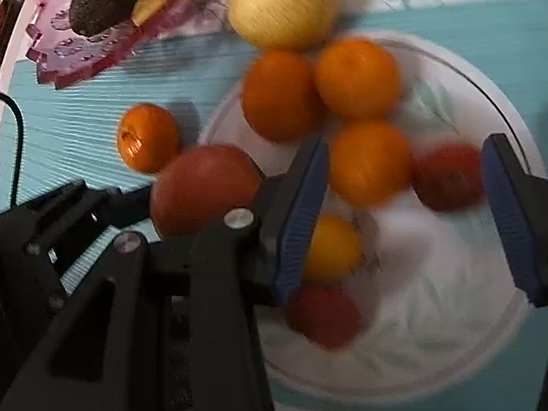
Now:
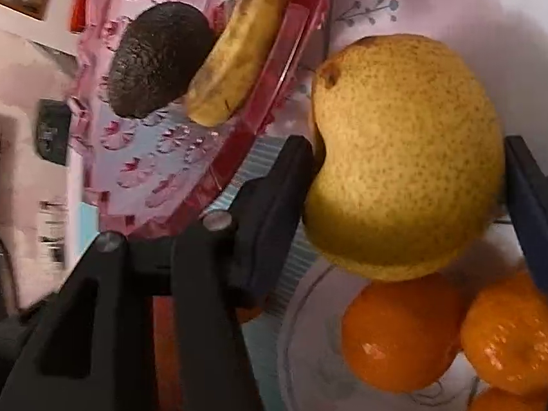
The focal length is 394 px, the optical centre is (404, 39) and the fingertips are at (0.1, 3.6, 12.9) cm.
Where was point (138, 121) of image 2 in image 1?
[85, 39]
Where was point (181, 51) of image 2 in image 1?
out of view
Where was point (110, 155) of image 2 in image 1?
[61, 59]
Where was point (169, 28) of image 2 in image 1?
out of view
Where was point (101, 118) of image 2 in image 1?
[55, 37]
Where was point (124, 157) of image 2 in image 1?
[72, 58]
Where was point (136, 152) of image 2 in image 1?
[82, 54]
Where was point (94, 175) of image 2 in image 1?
[47, 68]
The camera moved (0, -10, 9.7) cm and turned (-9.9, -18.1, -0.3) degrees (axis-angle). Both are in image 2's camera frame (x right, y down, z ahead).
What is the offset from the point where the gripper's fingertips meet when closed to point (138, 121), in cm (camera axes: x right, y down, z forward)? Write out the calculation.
Same point in image 1: (85, 39)
Lens distortion: too large to triangulate
Estimated depth ≈ 20.6 cm
Right of the camera ≈ -17.1 cm
Down from the camera ≈ 5.3 cm
From the fingertips = (right, down, depth) − fingertips = (-17.1, 5.3, 20.6) − (0.1, 3.6, 12.9) = (-17.2, 1.7, 7.7) cm
Between the fingers? no
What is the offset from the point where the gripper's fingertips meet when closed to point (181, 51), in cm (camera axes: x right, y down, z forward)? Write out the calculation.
Same point in image 1: out of view, so can't triangulate
Estimated depth ≈ 18.6 cm
Right of the camera ≈ -11.9 cm
Down from the camera ≈ 0.6 cm
From the fingertips = (right, down, depth) − fingertips = (-11.9, 0.6, 18.6) − (0.1, 3.6, 12.9) = (-12.0, -3.0, 5.7) cm
Between the fingers? no
